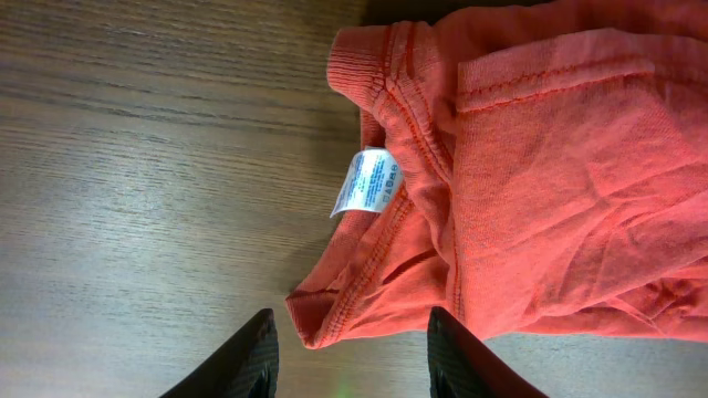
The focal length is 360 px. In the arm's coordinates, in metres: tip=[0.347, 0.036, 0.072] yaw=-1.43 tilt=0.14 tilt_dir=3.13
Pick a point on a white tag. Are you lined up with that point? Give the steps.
White tag: pixel (374, 176)
Spot straight below the gripper: (357, 183)
Offset right in the picture ≈ 0.008 m
Offset up in the picture ≈ 0.005 m
Picture right, in the arm's axes = (cos(yaw), sin(yaw)) = (cos(-1.43), sin(-1.43)) = (0.140, -0.990)
Picture up, in the arm's axes = (-sin(yaw), cos(yaw)) = (0.990, 0.140)
Move = offset right × picture right + offset up × picture up = 0.008 × (0.140, -0.990) + 0.005 × (0.990, 0.140) = (0.006, -0.007) m
Goal = tip + move = (0.347, 0.036) + (0.006, -0.007) = (0.353, 0.029) m
Distance to move = √(0.006² + (-0.007)²) = 0.009 m
Lined up (within 0.02 m)? 0.009 < 0.02, so yes
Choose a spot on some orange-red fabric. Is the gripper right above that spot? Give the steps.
Orange-red fabric: pixel (534, 105)
Spot straight below the gripper: (357, 183)
Offset right in the picture ≈ 0.053 m
Offset up in the picture ≈ 0.046 m
Picture right, in the arm's axes = (cos(yaw), sin(yaw)) = (cos(-1.43), sin(-1.43)) = (0.140, -0.990)
Picture up, in the arm's axes = (-sin(yaw), cos(yaw)) = (0.990, 0.140)
Move = offset right × picture right + offset up × picture up = 0.053 × (0.140, -0.990) + 0.046 × (0.990, 0.140) = (0.053, -0.046) m
Goal = tip + move = (0.347, 0.036) + (0.053, -0.046) = (0.400, -0.010) m
Distance to move = √(0.053² + (-0.046)²) = 0.070 m
Lined up (within 0.02 m)? 0.070 ≥ 0.02, so no
